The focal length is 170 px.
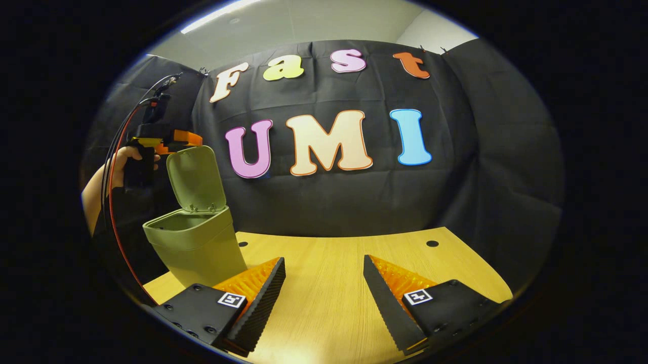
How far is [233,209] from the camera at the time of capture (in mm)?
830

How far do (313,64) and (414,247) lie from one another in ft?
3.957

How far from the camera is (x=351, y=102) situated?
69.3 centimetres

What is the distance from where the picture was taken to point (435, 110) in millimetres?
629

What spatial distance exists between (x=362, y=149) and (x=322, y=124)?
236 mm

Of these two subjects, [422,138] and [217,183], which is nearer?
[217,183]

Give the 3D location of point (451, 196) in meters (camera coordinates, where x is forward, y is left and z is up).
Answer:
(0.667, -0.679, -0.061)

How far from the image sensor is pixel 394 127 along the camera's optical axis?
680 mm

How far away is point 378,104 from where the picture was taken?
0.678 meters

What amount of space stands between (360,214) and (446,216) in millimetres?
501

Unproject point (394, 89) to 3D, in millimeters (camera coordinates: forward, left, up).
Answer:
(654, -372, 589)

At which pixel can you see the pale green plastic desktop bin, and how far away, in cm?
(195,247), 23.2 cm

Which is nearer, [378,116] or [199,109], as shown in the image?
[378,116]

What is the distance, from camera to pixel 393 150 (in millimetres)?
693

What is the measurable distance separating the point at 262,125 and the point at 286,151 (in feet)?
0.742

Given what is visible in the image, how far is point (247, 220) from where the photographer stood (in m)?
0.825

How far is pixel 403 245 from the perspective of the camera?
23.64 inches

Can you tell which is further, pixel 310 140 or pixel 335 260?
pixel 310 140
